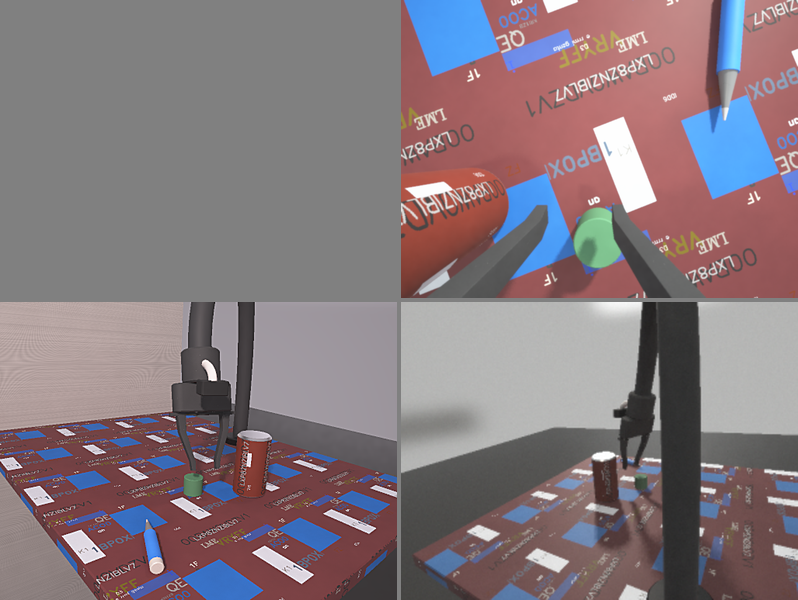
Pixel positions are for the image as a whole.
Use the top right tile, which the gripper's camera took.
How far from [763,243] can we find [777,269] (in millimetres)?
26

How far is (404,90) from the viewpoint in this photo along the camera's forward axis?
20.3 cm

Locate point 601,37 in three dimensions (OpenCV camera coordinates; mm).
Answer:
(3, -104, 205)

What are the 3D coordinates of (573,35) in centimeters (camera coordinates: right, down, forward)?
(-2.4, -10.6, 20.5)

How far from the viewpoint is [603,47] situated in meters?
0.205

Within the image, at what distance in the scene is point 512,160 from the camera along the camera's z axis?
20.1cm

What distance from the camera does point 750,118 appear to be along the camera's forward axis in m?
0.204

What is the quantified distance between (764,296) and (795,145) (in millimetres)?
140

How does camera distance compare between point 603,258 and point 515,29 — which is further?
point 515,29

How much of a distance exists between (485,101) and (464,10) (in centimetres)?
8.9

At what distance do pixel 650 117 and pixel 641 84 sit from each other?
0.032m

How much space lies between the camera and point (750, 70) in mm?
205

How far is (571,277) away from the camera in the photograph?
0.198 metres

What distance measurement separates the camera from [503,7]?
20.5 cm

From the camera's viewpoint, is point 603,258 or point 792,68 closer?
point 603,258

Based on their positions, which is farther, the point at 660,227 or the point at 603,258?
the point at 660,227

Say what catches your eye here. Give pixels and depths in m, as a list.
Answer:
- marker [729, 49]: 0.188 m
- can [446, 221]: 0.117 m
- cylinder [596, 239]: 0.165 m

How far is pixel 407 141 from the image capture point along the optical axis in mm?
201
